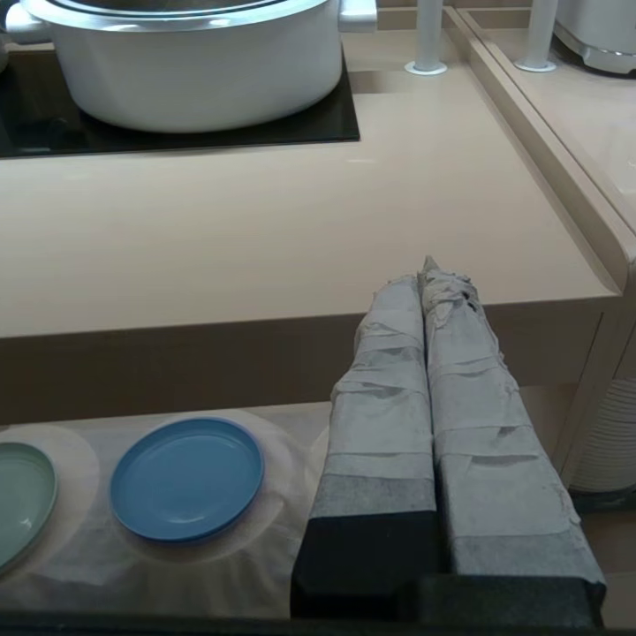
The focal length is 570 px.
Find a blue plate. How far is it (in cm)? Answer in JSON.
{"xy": [193, 466], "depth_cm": 75.2}
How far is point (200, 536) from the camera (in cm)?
66.7
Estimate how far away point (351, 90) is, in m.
0.678
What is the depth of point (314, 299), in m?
0.390
